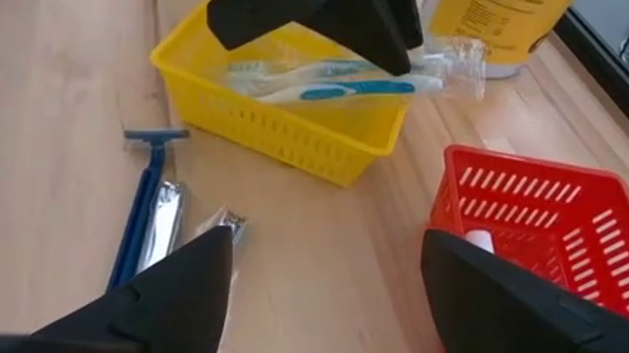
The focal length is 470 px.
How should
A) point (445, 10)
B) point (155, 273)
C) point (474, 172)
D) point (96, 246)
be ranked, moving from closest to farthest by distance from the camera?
1. point (155, 273)
2. point (96, 246)
3. point (474, 172)
4. point (445, 10)

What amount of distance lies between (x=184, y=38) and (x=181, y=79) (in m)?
0.037

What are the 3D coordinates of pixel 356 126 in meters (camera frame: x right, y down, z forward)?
(0.030, -0.035, 0.330)

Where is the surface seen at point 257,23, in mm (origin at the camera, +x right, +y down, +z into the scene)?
(-23, -62, 185)

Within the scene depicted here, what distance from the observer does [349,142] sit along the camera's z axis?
26.3 cm

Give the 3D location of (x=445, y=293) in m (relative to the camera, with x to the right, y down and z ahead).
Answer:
(0.026, 0.023, 0.094)

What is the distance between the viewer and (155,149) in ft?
0.972

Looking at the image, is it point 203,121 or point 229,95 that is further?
point 203,121

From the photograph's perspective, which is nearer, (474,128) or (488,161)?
(488,161)

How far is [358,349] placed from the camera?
0.837ft

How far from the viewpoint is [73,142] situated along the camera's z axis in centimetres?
29.5

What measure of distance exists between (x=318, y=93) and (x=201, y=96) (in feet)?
0.243

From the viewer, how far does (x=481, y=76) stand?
0.289 meters

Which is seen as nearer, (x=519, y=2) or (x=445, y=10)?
(x=519, y=2)

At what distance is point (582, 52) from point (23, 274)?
50.1cm

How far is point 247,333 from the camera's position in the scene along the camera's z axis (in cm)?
24.8

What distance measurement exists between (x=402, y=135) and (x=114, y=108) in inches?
8.28

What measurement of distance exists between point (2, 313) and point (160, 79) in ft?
0.612

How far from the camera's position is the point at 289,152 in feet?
0.986

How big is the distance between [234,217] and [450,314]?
20.6 cm

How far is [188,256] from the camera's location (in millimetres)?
86

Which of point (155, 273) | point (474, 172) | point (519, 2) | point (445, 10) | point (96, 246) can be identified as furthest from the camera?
point (445, 10)

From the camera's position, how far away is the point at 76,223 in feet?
0.866
